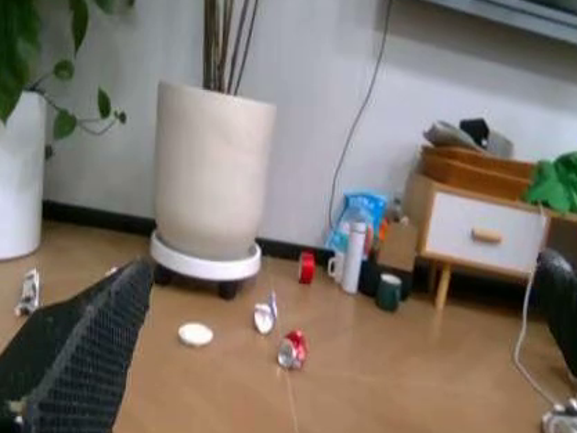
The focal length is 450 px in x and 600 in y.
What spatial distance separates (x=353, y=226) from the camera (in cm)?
169.5

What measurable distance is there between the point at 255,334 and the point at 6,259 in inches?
32.63

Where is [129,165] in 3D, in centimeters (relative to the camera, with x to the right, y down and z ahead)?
(-65.0, -15.5, 186.2)

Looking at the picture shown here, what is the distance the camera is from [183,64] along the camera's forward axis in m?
1.833

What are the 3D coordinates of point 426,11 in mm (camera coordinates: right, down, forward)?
(567, -623, 1863)

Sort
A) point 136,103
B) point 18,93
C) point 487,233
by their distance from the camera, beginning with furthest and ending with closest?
point 136,103 → point 487,233 → point 18,93

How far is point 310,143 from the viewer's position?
1.900m

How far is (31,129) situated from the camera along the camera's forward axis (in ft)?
4.683

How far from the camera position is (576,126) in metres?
1.976

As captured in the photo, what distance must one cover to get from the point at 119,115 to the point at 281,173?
2.202 ft

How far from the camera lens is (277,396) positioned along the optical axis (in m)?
1.030

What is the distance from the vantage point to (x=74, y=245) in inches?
64.61

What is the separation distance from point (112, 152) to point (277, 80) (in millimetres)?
706

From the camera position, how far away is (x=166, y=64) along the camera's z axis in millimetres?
1828

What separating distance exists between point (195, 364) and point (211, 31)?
861 millimetres

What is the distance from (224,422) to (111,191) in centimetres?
119.3

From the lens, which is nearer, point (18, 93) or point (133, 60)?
point (18, 93)

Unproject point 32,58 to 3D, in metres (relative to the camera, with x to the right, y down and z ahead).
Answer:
(-0.706, -0.325, 1.268)

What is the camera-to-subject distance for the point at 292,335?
3.977 feet

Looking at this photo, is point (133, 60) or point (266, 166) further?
point (133, 60)

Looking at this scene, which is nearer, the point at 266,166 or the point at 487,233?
the point at 266,166

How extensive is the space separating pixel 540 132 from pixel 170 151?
1580 mm

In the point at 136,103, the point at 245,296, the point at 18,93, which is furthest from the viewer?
the point at 136,103
